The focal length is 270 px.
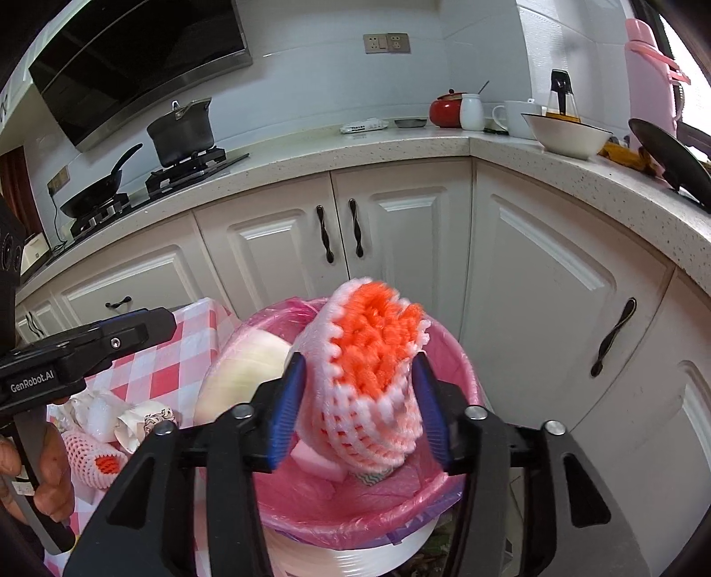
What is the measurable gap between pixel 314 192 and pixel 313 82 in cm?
66.0

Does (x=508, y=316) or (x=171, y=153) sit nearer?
(x=508, y=316)

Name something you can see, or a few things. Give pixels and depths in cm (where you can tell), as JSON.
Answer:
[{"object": "bin", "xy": [453, 355], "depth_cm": 21.8}, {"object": "pink-and-orange foam fruit net", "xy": [373, 368]}]

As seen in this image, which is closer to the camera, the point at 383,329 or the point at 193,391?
the point at 383,329

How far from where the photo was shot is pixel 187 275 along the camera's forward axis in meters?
0.56

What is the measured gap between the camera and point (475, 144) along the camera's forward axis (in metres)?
0.42

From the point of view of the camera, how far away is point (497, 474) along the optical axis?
0.165 ft

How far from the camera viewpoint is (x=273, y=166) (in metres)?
0.43

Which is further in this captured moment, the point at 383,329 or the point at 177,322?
the point at 177,322

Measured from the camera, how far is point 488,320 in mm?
600

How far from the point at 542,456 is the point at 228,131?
3.861ft

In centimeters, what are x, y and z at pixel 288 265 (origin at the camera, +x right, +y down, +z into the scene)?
(-15.0, -6.1, 58.4)

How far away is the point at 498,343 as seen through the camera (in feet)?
1.84

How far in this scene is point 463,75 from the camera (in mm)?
698

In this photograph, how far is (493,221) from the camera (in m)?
0.49

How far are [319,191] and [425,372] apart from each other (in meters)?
0.46

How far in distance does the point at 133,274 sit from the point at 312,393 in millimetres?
690

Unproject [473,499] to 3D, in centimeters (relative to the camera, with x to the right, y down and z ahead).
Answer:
(2.6, 4.6, 4.5)
